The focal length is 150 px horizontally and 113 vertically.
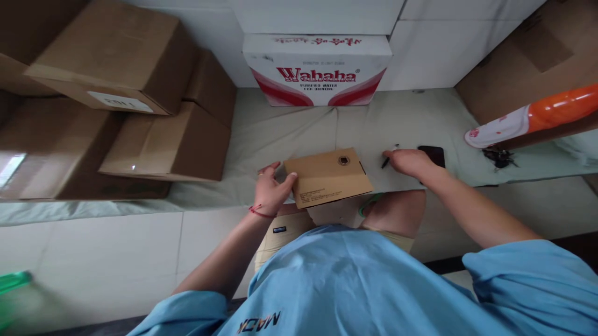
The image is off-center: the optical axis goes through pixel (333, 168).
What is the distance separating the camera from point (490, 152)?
0.490 metres

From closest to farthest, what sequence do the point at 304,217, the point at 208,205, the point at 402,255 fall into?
the point at 402,255 → the point at 208,205 → the point at 304,217

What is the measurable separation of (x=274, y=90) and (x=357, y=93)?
0.807 ft

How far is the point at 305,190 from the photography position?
13.84 inches

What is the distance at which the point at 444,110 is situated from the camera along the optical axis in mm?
551

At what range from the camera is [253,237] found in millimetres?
269

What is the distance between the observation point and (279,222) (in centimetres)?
43.1

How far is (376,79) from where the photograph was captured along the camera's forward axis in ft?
1.336

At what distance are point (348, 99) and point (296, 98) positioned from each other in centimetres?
16.5

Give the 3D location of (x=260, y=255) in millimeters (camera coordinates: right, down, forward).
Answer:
(-208, 326, 418)

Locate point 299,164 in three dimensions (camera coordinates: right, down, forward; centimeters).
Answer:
(-8.5, -1.3, 37.3)

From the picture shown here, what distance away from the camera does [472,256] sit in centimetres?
25.6

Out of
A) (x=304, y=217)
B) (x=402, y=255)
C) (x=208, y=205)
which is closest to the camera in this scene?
(x=402, y=255)

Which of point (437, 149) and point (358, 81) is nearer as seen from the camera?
point (358, 81)

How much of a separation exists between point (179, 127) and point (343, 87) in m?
0.409

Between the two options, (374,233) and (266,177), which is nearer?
(266,177)

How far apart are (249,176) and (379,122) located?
465mm

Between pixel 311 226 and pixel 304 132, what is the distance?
0.420 metres

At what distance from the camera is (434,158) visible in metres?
0.470

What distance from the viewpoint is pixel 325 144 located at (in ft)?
1.514

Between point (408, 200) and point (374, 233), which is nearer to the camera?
point (374, 233)

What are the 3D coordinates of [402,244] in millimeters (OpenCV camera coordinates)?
(215, 312, 458)

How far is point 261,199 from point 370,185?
242mm
